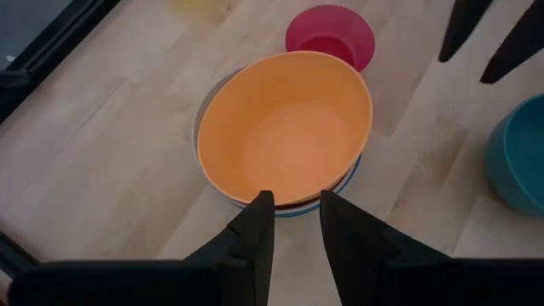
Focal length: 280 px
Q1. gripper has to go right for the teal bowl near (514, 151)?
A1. Yep

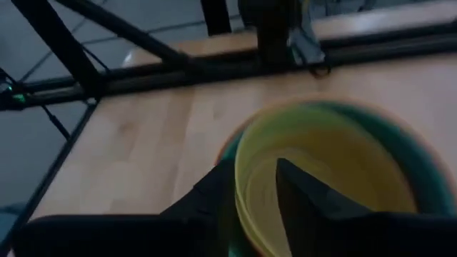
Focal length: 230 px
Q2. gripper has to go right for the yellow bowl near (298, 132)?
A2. Yep

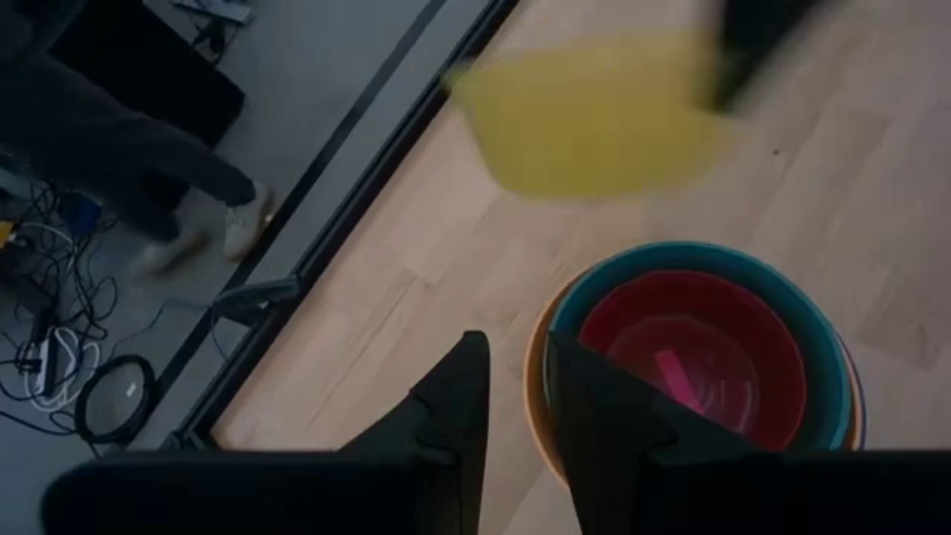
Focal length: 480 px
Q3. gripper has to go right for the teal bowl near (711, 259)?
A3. Yep

